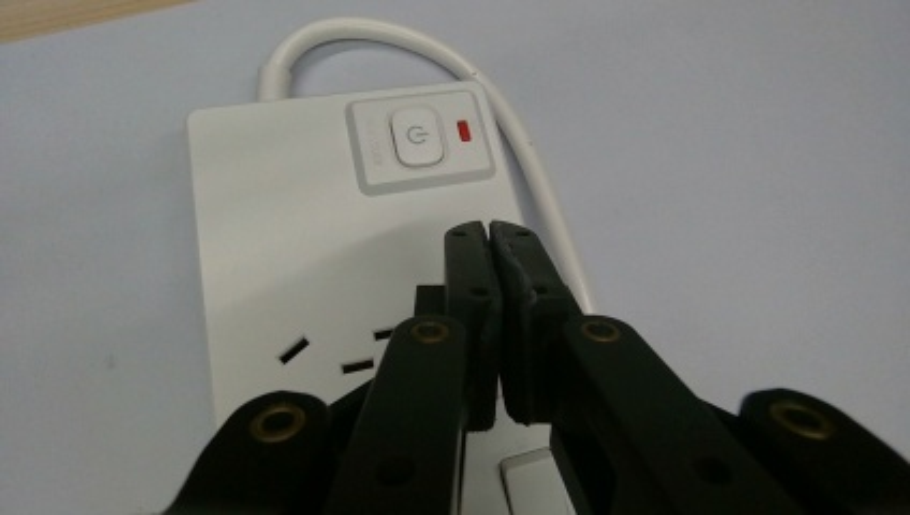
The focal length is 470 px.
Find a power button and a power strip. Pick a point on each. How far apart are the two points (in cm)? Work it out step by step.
Power button: at (415, 121), depth ≈ 13.1 cm
Power strip: at (340, 177), depth ≈ 12.5 cm
Gap across the image ≈ 2.6 cm
Depth gap = 13.1 - 12.5 = 0.6 cm
Straight-line distance = √(gap across the image² + depth gap²) = √(2.6² + 0.6²) = 2.7 cm
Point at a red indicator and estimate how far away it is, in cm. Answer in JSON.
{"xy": [462, 123], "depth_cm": 13.4}
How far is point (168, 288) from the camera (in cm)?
13.4
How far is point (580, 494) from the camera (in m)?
0.069
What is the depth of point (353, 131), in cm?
12.8
